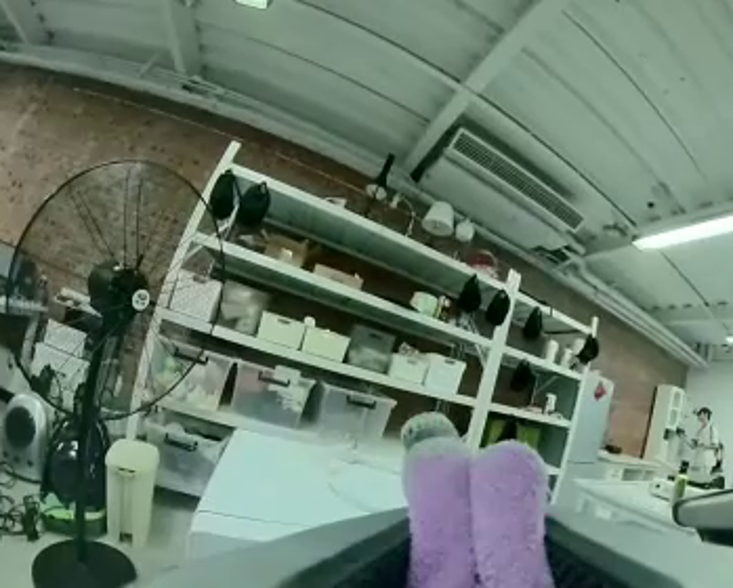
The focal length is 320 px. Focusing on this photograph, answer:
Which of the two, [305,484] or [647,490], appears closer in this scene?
[305,484]

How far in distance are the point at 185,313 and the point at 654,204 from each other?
330.4 cm

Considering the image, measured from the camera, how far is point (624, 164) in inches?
69.19

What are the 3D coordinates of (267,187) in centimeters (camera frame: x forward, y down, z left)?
(183.8, -58.7, 55.8)

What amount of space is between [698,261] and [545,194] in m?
1.927

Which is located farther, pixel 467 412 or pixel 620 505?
pixel 467 412

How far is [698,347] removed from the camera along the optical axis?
336.8cm

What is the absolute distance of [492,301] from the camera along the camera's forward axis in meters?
2.063

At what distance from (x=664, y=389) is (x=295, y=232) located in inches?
204.21

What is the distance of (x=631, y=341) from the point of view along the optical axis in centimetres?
326.5

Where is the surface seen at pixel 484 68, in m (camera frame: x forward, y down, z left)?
(1.529, -1.269, -0.545)

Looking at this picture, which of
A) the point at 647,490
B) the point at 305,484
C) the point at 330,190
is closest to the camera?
the point at 305,484

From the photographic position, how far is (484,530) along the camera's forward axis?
0.058 meters

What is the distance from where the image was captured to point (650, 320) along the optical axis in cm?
288.9

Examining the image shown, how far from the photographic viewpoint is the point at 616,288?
3.258 m

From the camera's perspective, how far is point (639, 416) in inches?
123.39

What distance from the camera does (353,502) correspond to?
30.4 centimetres

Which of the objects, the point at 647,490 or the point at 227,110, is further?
the point at 227,110

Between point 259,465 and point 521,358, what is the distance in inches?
84.31

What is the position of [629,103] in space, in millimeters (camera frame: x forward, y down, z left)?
(1369, -1241, -1424)

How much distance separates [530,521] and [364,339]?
183.7 cm

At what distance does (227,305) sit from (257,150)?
1.427m

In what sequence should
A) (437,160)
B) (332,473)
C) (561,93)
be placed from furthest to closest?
(437,160) > (561,93) > (332,473)
